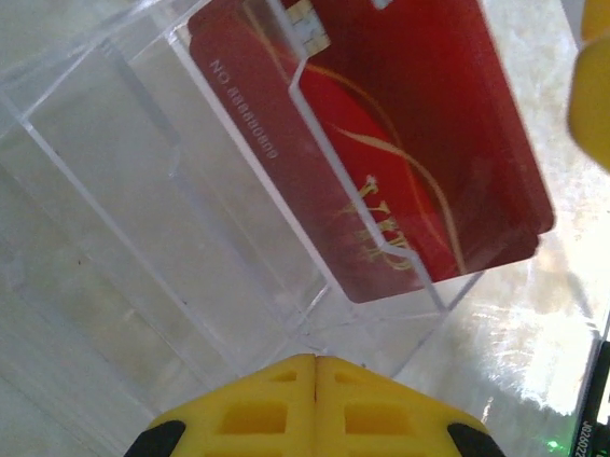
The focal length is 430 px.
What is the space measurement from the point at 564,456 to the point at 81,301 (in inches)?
13.73

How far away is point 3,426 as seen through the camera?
0.342 ft

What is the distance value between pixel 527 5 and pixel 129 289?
0.31 m

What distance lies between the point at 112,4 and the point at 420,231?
10.7 centimetres

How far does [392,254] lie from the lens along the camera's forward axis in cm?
11.7

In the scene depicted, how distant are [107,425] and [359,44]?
0.12 metres

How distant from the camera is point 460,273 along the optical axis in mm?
114

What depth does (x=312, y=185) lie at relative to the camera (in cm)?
11.2

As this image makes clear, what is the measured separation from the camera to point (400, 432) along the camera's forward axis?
71mm

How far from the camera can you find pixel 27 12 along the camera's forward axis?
108 mm

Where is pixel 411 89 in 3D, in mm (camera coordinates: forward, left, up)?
(90, -23, 30)

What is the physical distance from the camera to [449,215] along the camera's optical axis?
0.10m

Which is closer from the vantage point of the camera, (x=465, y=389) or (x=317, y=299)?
(x=317, y=299)

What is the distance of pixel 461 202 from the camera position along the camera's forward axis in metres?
0.10

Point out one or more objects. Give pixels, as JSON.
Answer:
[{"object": "clear box", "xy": [136, 208]}]

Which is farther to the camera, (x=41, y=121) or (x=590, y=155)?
(x=41, y=121)

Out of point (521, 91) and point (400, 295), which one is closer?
point (400, 295)

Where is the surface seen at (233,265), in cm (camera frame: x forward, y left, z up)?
(14.3, 2.4, -1.2)
